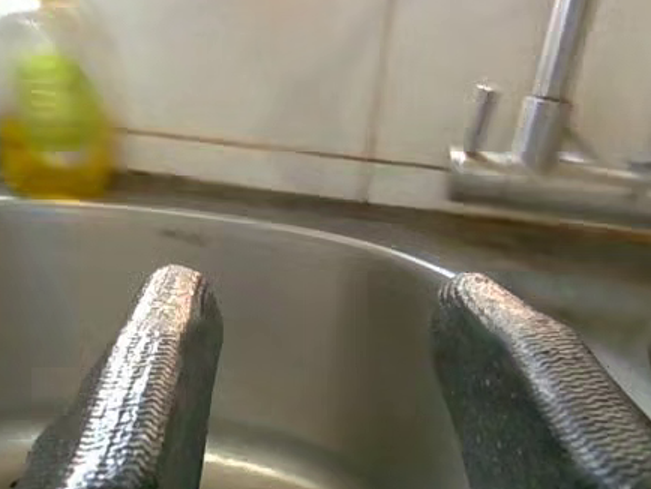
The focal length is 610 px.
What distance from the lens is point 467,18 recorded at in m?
0.393

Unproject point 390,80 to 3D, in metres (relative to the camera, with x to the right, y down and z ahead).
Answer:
(0.043, -0.110, 0.410)

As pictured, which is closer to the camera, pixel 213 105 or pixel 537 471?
pixel 537 471

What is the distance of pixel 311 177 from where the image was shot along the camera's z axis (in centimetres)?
43.8

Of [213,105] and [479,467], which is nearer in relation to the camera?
[479,467]

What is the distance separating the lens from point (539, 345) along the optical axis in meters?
0.076

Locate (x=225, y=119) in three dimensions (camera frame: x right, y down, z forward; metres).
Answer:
(-0.071, -0.089, 0.424)

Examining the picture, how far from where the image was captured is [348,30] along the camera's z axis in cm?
39.9

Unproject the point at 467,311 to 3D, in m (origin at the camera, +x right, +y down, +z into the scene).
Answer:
(0.020, 0.010, 0.089)

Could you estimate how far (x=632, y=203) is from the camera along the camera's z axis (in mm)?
322

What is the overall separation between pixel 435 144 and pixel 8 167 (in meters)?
0.289

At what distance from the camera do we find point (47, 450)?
0.059 metres

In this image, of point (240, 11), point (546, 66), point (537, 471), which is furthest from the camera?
point (240, 11)

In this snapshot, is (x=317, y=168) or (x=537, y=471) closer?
(x=537, y=471)

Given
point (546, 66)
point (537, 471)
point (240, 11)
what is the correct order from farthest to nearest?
point (240, 11)
point (546, 66)
point (537, 471)

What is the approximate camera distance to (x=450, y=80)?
40.9 cm

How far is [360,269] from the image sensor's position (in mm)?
387

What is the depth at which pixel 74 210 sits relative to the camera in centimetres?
38.9

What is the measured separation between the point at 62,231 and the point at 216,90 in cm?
14.2

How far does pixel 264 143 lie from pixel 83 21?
14.2 cm

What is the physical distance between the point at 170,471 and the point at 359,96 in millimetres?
377

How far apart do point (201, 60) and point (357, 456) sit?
0.952ft

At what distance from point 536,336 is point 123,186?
1.264 ft
